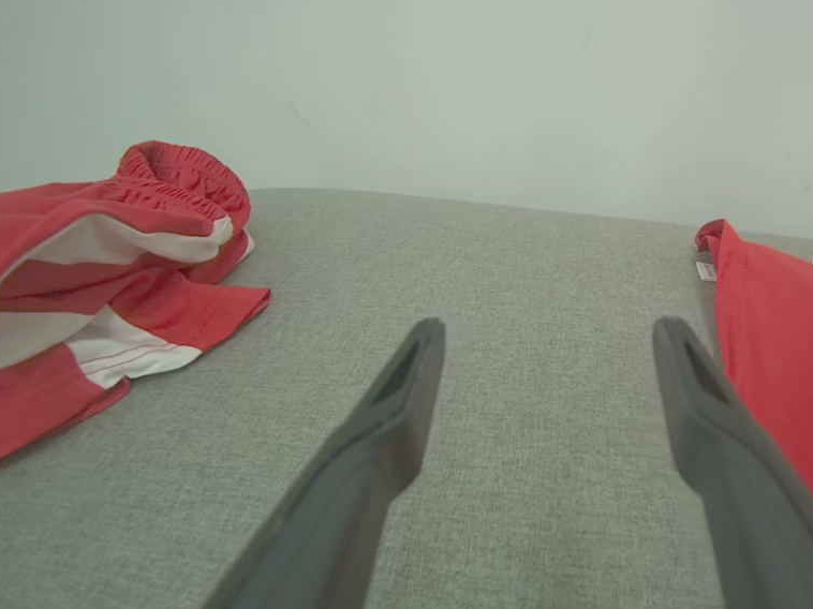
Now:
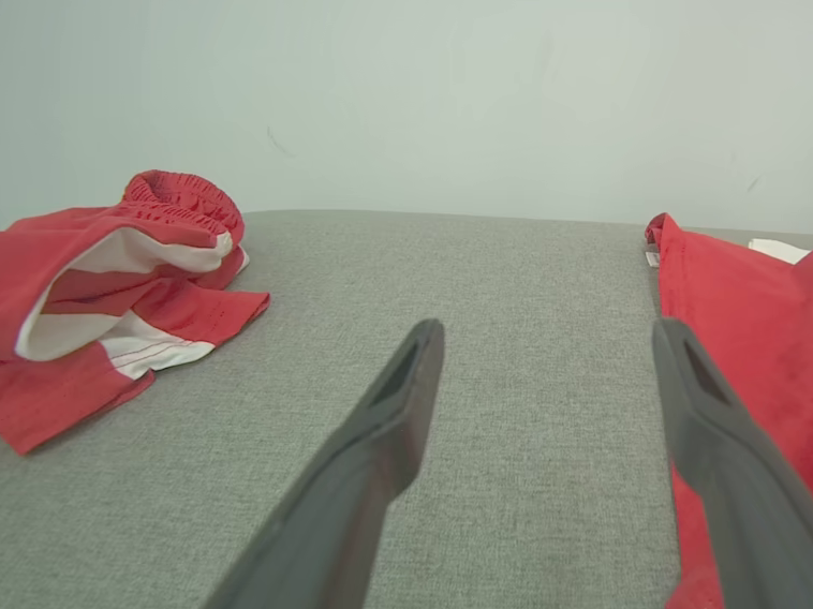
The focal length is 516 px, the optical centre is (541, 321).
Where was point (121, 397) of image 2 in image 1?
[89, 409]
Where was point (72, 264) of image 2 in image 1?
[29, 255]
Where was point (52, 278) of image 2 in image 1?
[3, 272]
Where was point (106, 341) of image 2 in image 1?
[75, 343]
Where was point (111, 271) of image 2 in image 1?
[81, 263]
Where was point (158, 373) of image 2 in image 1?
[134, 382]
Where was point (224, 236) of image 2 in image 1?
[223, 221]
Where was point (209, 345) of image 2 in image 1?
[195, 351]
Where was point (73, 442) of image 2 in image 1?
[29, 462]
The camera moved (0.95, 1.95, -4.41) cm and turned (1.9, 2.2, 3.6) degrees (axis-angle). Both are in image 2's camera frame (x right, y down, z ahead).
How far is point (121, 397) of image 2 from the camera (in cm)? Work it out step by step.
In image 1: (89, 409)
Lens distortion: too large to triangulate
Depth ≈ 24.9 cm
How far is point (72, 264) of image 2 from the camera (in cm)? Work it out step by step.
In image 1: (29, 255)
Lens distortion: too large to triangulate
Depth ≈ 22.3 cm
